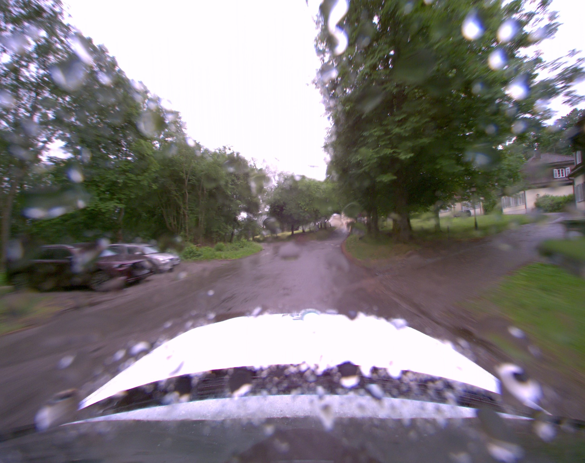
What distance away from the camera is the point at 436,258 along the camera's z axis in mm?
8645

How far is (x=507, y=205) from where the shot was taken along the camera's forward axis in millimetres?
41119

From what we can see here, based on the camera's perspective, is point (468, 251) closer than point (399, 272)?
No

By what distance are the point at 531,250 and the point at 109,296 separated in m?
14.2

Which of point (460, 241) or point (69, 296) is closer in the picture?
point (69, 296)

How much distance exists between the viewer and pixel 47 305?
6.45 meters

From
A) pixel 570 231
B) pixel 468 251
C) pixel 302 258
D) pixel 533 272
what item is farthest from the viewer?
pixel 302 258

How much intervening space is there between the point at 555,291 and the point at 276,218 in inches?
1807

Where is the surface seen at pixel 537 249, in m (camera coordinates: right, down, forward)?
(8.07, 0.64, 7.35)

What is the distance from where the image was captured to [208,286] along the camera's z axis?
726cm

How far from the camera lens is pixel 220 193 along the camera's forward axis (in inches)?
1231

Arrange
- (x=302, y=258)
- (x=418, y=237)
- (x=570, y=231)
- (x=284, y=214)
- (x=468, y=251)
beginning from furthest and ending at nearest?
(x=284, y=214)
(x=418, y=237)
(x=302, y=258)
(x=468, y=251)
(x=570, y=231)

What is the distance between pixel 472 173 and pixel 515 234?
20.6 feet

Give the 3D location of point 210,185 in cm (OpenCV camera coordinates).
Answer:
(-1110, -564, 2837)

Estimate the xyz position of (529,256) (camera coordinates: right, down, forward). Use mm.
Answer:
(7239, 805, 6793)

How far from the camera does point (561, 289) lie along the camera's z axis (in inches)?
163

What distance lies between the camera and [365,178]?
10.7 metres

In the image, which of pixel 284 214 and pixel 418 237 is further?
pixel 284 214

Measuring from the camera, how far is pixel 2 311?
552 centimetres

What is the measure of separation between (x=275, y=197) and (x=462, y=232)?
1370 inches

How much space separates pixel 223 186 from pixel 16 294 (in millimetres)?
22047

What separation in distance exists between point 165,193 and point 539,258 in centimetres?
3548

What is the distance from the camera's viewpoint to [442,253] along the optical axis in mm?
9119
